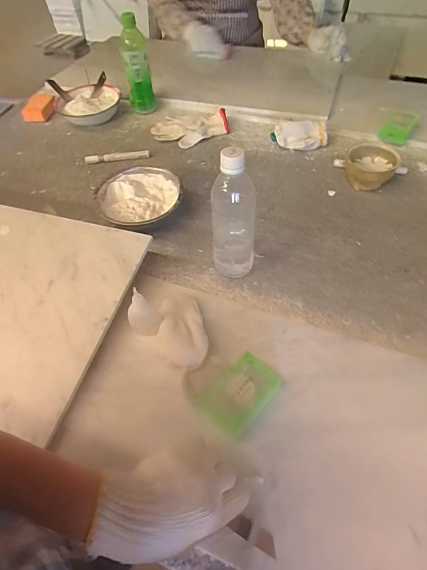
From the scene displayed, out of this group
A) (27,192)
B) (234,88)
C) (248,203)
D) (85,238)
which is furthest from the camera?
(234,88)

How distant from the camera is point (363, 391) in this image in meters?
0.441

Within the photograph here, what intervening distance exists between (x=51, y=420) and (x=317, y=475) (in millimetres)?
319

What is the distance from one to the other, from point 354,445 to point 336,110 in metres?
0.773

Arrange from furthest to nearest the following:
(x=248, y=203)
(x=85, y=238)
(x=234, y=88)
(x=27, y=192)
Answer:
(x=234, y=88) > (x=27, y=192) > (x=85, y=238) > (x=248, y=203)

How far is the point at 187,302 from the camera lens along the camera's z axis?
51.9 cm

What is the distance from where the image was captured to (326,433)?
414mm

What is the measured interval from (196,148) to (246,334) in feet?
1.606

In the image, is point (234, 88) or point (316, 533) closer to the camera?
point (316, 533)

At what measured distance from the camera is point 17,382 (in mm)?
455

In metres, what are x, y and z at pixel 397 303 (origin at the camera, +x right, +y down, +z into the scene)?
(0.279, 0.028, 0.538)

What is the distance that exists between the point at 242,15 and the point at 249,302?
1053mm

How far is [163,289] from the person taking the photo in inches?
21.68

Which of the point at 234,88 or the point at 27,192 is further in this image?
the point at 234,88

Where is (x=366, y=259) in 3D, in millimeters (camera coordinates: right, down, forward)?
(255, -43, 592)

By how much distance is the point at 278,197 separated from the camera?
2.324 ft

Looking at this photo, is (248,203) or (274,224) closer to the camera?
(248,203)

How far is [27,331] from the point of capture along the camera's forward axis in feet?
1.620

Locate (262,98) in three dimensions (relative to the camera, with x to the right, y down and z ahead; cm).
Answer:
(14.0, -52.9, 102.0)

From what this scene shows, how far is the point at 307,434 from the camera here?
0.415 metres

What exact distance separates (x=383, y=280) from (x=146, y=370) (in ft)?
1.278

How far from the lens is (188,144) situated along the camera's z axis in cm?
80.2

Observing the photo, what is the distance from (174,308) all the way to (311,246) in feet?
0.888
